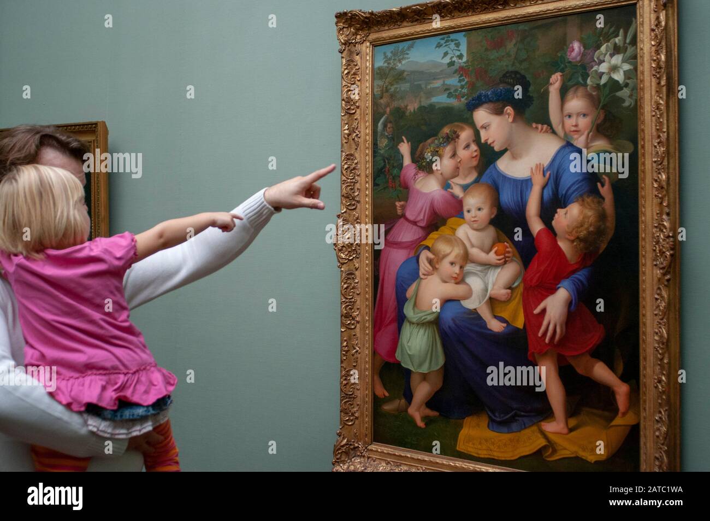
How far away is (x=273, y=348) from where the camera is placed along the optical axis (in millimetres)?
3188

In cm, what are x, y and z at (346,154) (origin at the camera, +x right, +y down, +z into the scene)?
(-4, -49, 290)

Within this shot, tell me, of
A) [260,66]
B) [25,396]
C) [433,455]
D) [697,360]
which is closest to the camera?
[25,396]

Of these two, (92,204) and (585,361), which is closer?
(585,361)

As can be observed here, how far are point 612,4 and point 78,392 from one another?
7.43ft

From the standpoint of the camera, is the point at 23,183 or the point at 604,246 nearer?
the point at 23,183

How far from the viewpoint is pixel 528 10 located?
2539 mm

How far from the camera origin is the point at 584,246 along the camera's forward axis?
7.97 ft

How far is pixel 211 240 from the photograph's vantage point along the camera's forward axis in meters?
1.86

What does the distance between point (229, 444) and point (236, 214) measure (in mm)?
1918

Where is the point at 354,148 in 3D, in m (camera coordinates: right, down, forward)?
(0.00, -0.52, 2.89)

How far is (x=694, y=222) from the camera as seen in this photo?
2.32 meters

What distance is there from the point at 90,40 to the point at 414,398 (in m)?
2.84

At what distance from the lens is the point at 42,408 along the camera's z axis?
148 cm

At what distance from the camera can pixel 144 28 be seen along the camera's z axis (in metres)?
3.56

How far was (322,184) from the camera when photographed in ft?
10.1

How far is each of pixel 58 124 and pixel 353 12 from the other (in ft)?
6.44

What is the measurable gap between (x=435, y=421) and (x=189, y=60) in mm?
2297

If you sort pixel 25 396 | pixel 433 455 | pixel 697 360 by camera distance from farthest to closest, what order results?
pixel 433 455 → pixel 697 360 → pixel 25 396

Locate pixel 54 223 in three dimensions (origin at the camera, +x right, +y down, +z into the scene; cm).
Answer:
(-77, -9, 159)

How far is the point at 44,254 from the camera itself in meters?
1.60

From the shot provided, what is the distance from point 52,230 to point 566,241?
1824 millimetres
